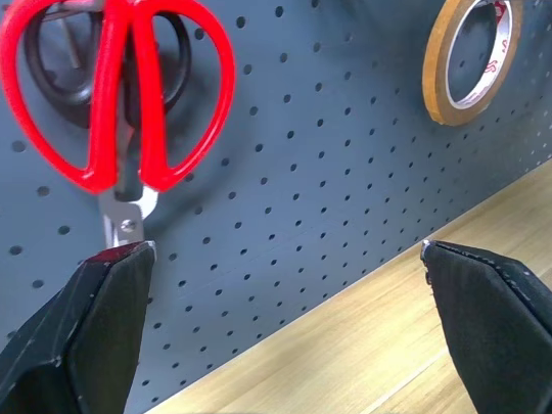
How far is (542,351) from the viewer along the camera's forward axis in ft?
0.22

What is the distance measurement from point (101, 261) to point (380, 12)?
237 millimetres

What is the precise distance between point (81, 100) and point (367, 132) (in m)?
0.20

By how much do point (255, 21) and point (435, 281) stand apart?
0.16m

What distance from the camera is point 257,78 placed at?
8.77 inches

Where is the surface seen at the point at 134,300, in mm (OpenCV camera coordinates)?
(-32, 21, 87)

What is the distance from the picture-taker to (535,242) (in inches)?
15.66

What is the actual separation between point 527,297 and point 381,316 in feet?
0.94

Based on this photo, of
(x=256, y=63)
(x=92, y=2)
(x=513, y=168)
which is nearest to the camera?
(x=92, y=2)

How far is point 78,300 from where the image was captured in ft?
0.23

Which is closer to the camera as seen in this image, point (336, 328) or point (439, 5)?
point (439, 5)

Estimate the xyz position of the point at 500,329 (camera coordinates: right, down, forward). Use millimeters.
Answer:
(42, 23, 76)

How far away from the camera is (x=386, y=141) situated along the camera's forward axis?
311mm

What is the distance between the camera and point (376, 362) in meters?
0.31

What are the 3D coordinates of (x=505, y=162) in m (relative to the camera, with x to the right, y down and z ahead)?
(0.243, -0.047, 0.436)

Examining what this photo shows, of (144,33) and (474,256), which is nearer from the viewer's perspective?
(474,256)

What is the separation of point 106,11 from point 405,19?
0.20 meters

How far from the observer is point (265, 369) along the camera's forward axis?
0.32 meters

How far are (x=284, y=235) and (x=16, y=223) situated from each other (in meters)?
0.17

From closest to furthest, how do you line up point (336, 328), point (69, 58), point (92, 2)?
1. point (92, 2)
2. point (69, 58)
3. point (336, 328)

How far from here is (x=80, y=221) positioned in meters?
0.20

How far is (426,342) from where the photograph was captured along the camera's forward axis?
1.061 ft
